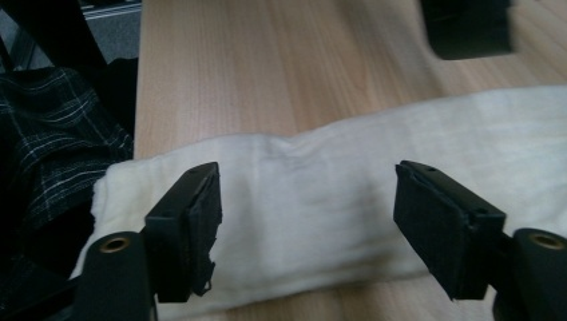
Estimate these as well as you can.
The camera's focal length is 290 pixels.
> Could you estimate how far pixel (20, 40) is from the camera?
about 1131 mm
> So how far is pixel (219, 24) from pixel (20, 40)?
about 1422 mm
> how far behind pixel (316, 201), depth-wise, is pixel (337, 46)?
about 41 mm
